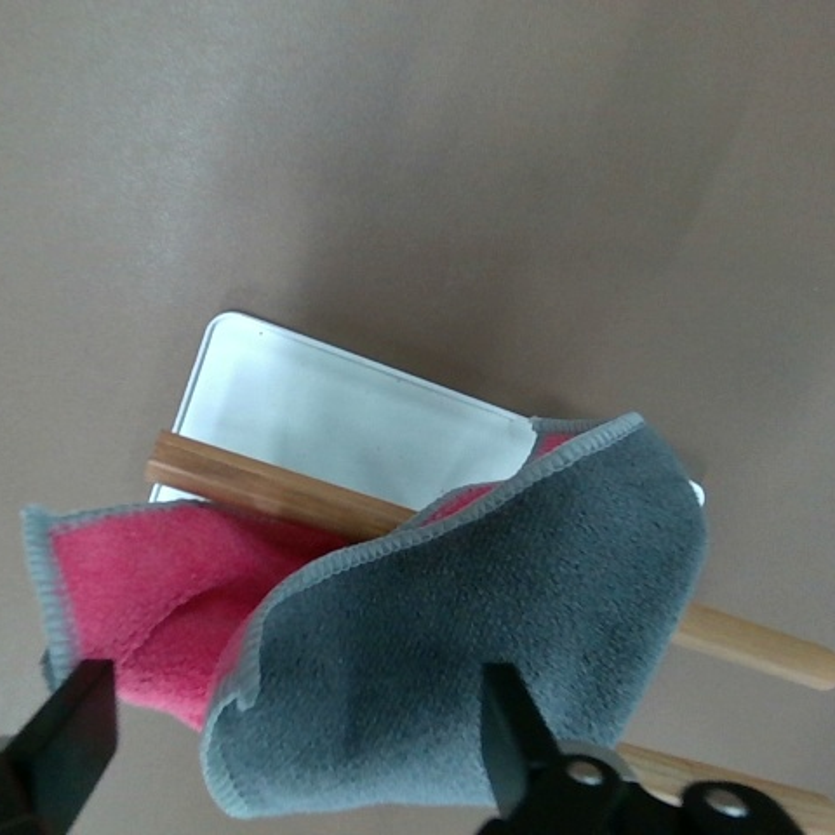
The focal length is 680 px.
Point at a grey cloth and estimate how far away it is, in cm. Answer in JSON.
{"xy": [564, 574], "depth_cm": 16.9}
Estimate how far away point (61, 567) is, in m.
0.157
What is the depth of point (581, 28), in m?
0.258
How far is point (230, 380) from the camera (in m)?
0.281
